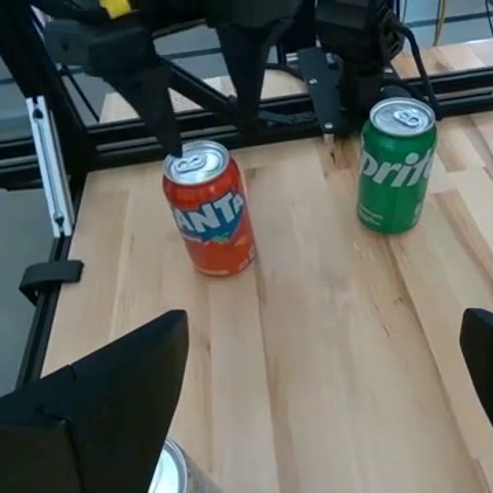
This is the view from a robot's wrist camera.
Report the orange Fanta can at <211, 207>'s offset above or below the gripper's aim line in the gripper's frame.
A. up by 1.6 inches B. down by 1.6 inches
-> B
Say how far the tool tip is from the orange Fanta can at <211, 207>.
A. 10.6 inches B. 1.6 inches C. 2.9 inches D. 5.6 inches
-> A
